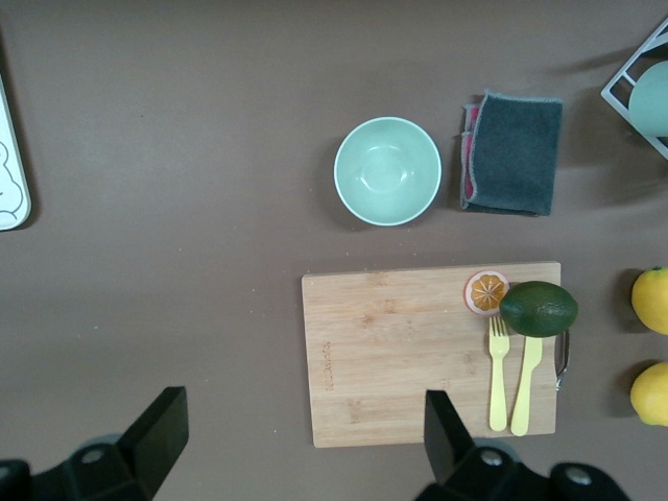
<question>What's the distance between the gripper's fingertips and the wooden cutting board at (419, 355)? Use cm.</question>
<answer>38.6</answer>
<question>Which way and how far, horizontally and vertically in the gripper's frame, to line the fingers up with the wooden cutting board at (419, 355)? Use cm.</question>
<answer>right 12.1; down 11.5</answer>
